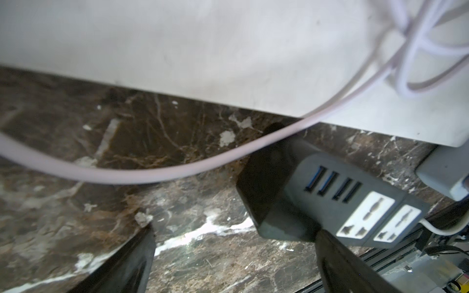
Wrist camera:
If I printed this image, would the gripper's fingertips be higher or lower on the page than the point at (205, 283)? higher
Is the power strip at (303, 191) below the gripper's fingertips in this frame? no
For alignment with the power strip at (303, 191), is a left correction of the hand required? no
